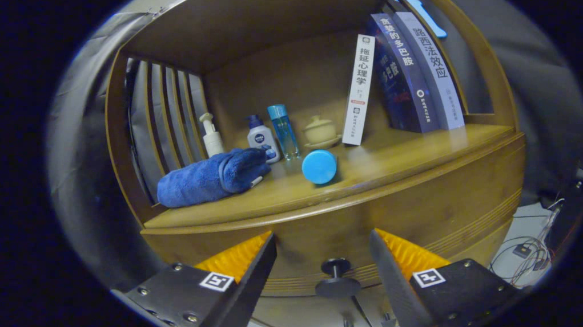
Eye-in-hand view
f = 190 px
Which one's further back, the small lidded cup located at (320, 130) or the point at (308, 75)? point at (308, 75)
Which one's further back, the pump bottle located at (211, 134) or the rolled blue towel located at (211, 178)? pump bottle
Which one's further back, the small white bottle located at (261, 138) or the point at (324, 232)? small white bottle located at (261, 138)
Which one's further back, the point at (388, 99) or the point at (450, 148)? point at (388, 99)
